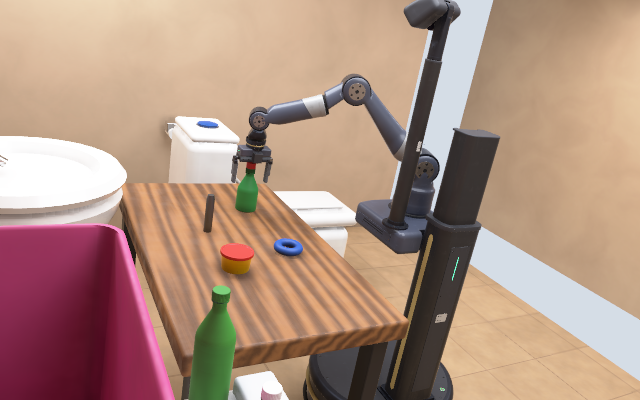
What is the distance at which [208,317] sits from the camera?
0.876m

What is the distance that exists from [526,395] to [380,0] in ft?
8.374

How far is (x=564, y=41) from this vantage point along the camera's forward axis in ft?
12.920

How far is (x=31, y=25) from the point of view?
2.673m

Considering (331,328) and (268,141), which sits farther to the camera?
(268,141)

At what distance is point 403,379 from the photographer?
1857 millimetres

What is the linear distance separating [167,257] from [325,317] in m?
0.488

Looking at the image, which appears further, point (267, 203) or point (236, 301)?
point (267, 203)

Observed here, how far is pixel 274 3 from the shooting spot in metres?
3.196

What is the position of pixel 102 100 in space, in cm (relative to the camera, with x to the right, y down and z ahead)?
(-122.8, -56.2, 295.9)

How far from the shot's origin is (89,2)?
9.025 ft

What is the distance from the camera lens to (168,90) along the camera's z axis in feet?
10.184

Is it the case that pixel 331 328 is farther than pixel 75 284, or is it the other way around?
pixel 331 328

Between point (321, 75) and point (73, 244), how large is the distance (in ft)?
9.613

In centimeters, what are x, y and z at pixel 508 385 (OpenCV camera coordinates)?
(92.0, 90.5, 255.8)

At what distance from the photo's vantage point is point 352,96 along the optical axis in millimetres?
1723

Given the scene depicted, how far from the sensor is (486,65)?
15.135ft

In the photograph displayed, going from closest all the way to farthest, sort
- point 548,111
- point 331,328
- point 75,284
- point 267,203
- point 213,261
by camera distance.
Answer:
point 75,284 < point 331,328 < point 213,261 < point 267,203 < point 548,111

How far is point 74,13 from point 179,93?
0.685 meters

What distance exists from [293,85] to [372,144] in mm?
814

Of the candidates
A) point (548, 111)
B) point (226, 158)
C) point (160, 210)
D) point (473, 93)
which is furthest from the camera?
point (473, 93)

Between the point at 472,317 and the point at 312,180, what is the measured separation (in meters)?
1.451

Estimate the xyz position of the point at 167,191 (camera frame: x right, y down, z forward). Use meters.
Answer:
(-0.567, -0.032, 1.948)
